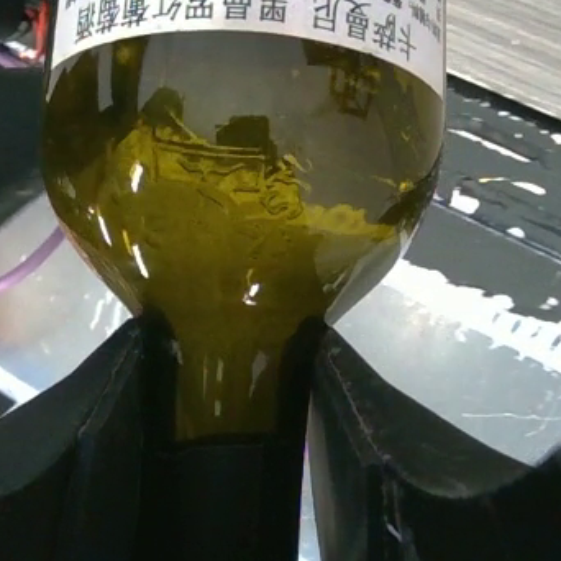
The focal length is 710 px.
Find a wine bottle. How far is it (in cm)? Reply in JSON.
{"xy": [246, 81], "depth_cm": 10.2}
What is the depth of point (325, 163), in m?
0.105
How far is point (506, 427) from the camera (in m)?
0.435
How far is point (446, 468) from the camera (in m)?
0.070
